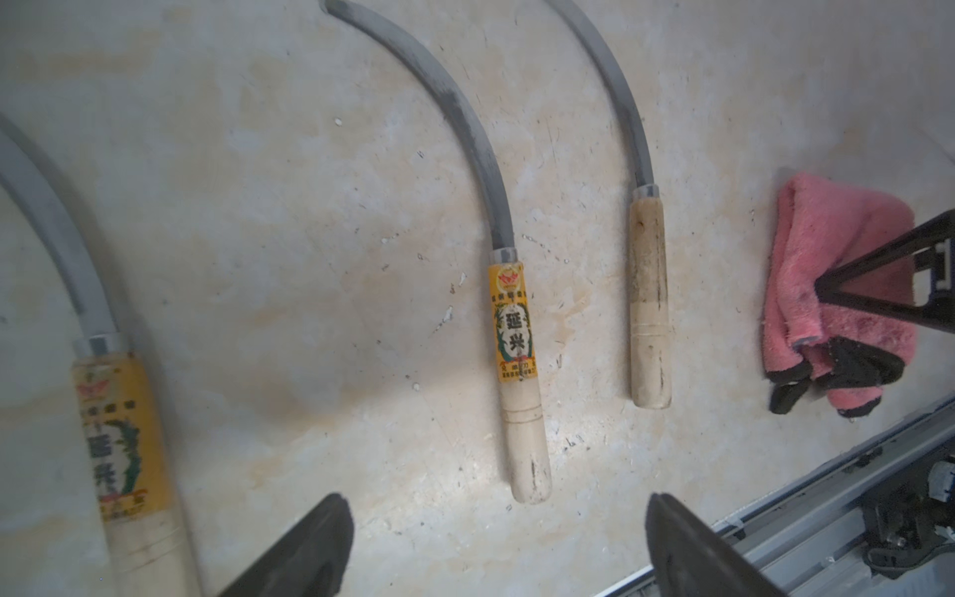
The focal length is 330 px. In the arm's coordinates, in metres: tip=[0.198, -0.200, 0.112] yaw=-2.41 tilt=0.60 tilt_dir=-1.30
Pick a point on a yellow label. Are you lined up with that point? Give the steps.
Yellow label: pixel (509, 293)
Going straight down, the gripper lands at: (439, 423)
Gap right in the image ≈ 0.036 m
Gap up in the image ≈ 0.067 m
Image right, in the arm's axes = (cos(yaw), sin(yaw)) = (cos(-2.41), sin(-2.41)) = (-0.744, -0.668)
Image up, in the arm's axes = (-sin(yaw), cos(yaw)) = (0.668, -0.744)
Move = gap right · image right + gap up · image up = 0.036 · (-0.744, -0.668) + 0.067 · (0.668, -0.744) = (0.018, -0.074) m
Target = tip + move = (0.198, -0.200) + (0.018, -0.074) = (0.216, -0.274) m
Length of the move = √(0.018² + (-0.074)²) = 0.076 m
Lined up (within 0.02 m)? 0.076 ≥ 0.02, so no
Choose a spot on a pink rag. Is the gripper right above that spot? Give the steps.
Pink rag: pixel (837, 220)
Going straight down, the gripper lands at: (439, 423)
Gap right in the image ≈ 0.279 m
Gap up in the image ≈ 0.123 m
Image right, in the arm's axes = (cos(yaw), sin(yaw)) = (cos(-2.41), sin(-2.41)) = (-0.744, -0.668)
Image up, in the arm's axes = (-sin(yaw), cos(yaw)) = (0.668, -0.744)
Move = gap right · image right + gap up · image up = 0.279 · (-0.744, -0.668) + 0.123 · (0.668, -0.744) = (-0.125, -0.278) m
Target = tip + move = (0.198, -0.200) + (-0.125, -0.278) = (0.073, -0.478) m
Length of the move = √((-0.125)² + (-0.278)²) = 0.305 m
Lined up (within 0.02 m)? 0.305 ≥ 0.02, so no
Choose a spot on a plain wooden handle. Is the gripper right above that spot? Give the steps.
Plain wooden handle: pixel (651, 330)
Going straight down, the gripper lands at: (439, 423)
Gap right in the image ≈ 0.131 m
Gap up in the image ≈ 0.048 m
Image right, in the arm's axes = (cos(yaw), sin(yaw)) = (cos(-2.41), sin(-2.41)) = (-0.744, -0.668)
Image up, in the arm's axes = (-sin(yaw), cos(yaw)) = (0.668, -0.744)
Move = gap right · image right + gap up · image up = 0.131 · (-0.744, -0.668) + 0.048 · (0.668, -0.744) = (-0.065, -0.123) m
Target = tip + move = (0.198, -0.200) + (-0.065, -0.123) = (0.133, -0.323) m
Length of the move = √((-0.065)² + (-0.123)²) = 0.139 m
Lined up (within 0.02 m)? 0.139 ≥ 0.02, so no
